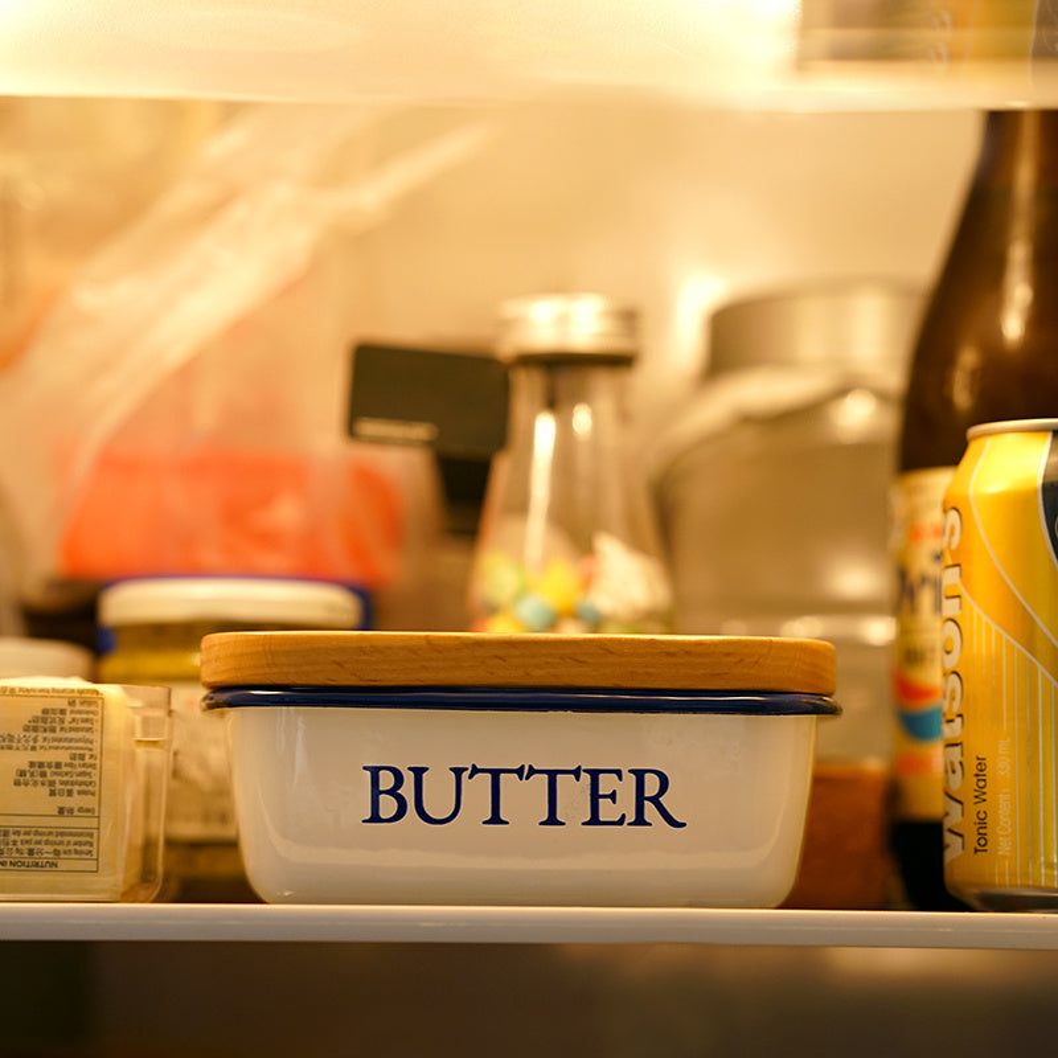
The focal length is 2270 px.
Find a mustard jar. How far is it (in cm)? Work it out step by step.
Pixel: (199, 735)
Opposite edges: (188, 899), (212, 577)
Span in the image = √((212 − 188)² + (899 − 577)²) = 323 px
Real span ≈ 9.3 cm
Depth = focal length × real span / span in the image = 2270 × 9.3 / 323 = 65.4 cm
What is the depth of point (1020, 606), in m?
0.56
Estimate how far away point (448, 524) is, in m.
0.77
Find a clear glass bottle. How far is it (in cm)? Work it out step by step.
Pixel: (569, 482)
Opposite edges: (566, 296), (569, 632)
Span in the image = √((569 − 566)² + (632 − 296)²) = 336 px
Real span ≈ 10.5 cm
Depth = focal length × real span / span in the image = 2270 × 10.5 / 336 = 70.9 cm
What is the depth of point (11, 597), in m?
0.73
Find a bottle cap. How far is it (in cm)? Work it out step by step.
Pixel: (568, 327)
Opposite edges: (500, 325), (636, 328)
Span in the image = √((636 − 500)² + (328 − 325)²) = 136 px
Real span ≈ 4.2 cm
Depth = focal length × real span / span in the image = 2270 × 4.2 / 136 = 70.1 cm
